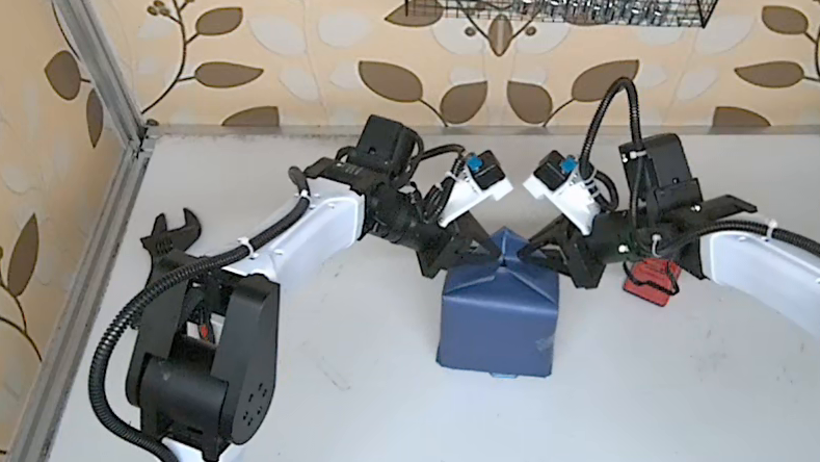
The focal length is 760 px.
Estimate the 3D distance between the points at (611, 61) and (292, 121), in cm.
51.7
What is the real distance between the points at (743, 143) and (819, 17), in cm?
21.6
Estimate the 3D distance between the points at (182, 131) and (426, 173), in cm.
59.0
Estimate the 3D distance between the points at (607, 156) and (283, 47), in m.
0.57
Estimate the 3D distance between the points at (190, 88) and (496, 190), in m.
0.61
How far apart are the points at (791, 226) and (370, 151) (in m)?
0.66
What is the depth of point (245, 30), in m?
1.12
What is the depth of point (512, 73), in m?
1.18
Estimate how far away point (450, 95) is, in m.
1.21
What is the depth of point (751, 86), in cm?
119.5
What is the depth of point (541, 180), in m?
0.83
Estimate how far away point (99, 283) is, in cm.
108.0
